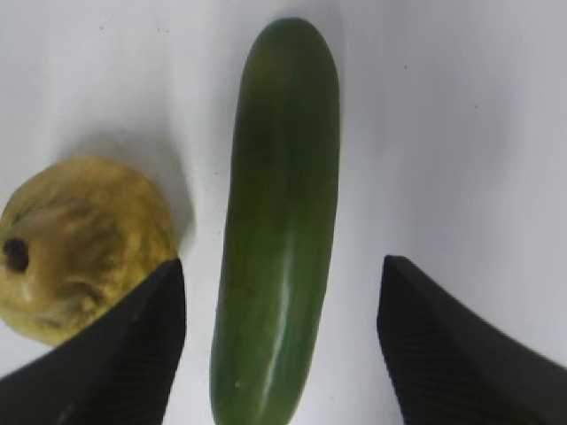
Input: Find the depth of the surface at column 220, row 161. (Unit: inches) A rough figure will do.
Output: Roughly 8 inches.
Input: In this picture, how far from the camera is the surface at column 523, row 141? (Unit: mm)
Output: Roughly 193 millimeters.
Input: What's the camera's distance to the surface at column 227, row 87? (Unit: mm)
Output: Roughly 195 millimeters.
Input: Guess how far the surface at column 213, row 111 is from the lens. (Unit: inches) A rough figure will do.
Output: Roughly 8 inches.
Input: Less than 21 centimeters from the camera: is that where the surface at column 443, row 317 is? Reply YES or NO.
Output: YES.
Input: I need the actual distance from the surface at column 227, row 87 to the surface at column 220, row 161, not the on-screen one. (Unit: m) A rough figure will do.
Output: Roughly 0.03 meters.
